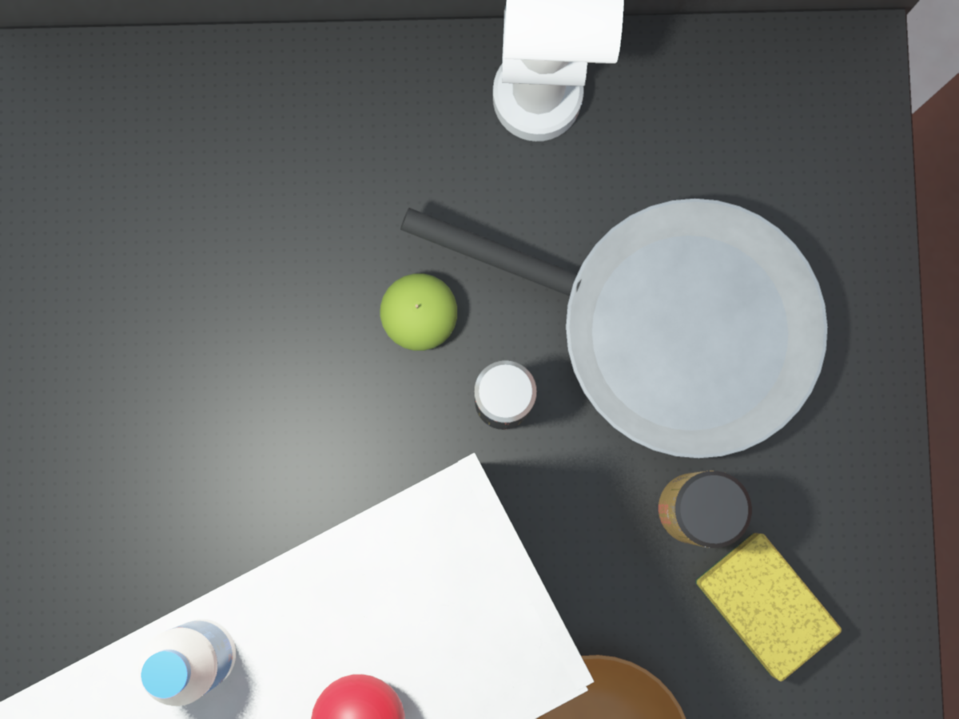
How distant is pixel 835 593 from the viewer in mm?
1328

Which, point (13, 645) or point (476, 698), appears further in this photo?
point (13, 645)

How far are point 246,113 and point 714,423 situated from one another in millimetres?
538

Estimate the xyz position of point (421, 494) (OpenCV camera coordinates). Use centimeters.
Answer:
(-4.3, 10.0, 105.6)

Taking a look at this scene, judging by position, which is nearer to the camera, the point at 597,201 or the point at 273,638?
the point at 273,638

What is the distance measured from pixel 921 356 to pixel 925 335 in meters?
0.450

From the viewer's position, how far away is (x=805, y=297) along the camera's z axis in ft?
4.347

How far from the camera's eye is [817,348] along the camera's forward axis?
1.310 metres

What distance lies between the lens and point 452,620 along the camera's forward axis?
3.436 ft

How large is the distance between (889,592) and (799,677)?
4.56 inches

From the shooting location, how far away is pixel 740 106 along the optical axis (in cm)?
137.3

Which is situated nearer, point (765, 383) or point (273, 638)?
point (273, 638)

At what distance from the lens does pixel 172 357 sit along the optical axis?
1.350 meters

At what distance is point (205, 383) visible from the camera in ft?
4.420

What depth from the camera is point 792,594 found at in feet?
4.230

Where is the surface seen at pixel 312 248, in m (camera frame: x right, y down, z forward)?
(-0.160, -0.107, 1.360)

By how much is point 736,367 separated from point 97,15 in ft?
2.288
